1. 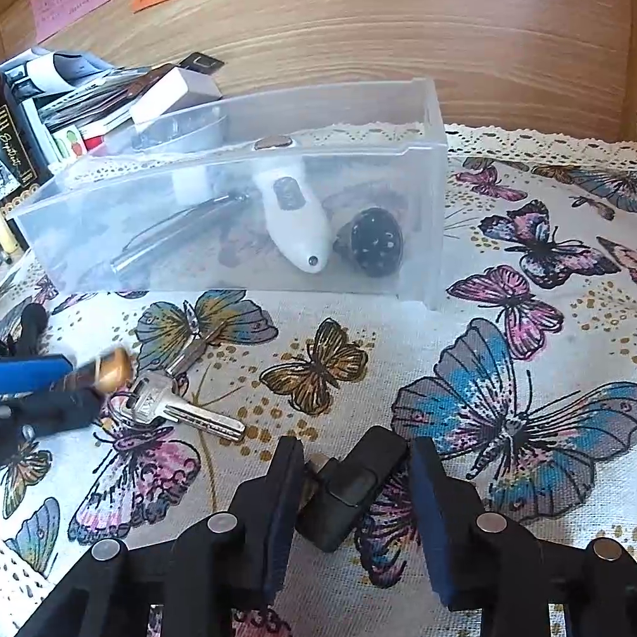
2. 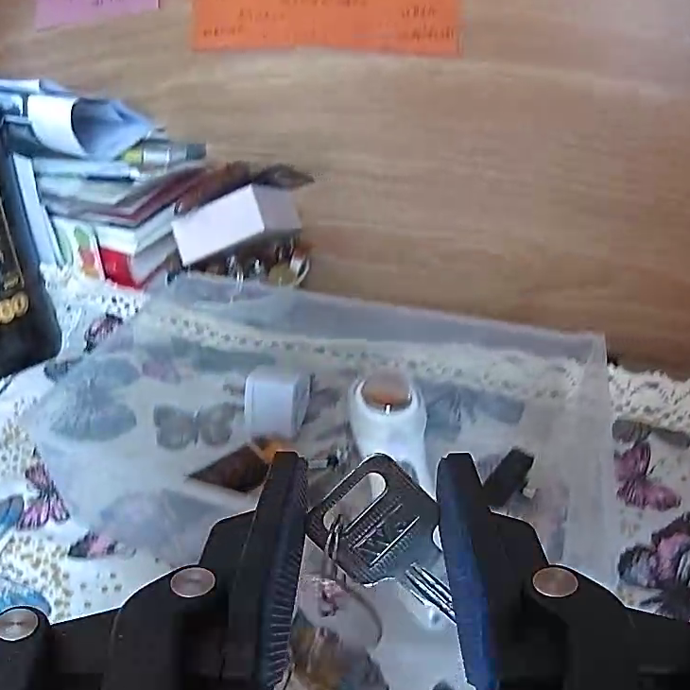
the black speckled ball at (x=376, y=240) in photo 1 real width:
23 millimeters
